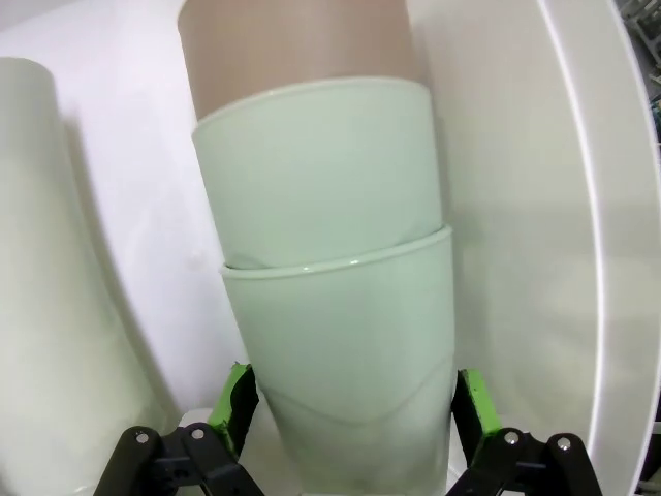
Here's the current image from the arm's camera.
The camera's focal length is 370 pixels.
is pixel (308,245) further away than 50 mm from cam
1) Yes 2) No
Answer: 1
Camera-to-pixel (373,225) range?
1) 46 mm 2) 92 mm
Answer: 2
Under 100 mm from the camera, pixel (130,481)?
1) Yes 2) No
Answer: 1
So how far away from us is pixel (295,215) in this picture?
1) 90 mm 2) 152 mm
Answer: 1
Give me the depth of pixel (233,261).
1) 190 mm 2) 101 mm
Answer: 2
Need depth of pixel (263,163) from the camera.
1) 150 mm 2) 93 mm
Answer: 2
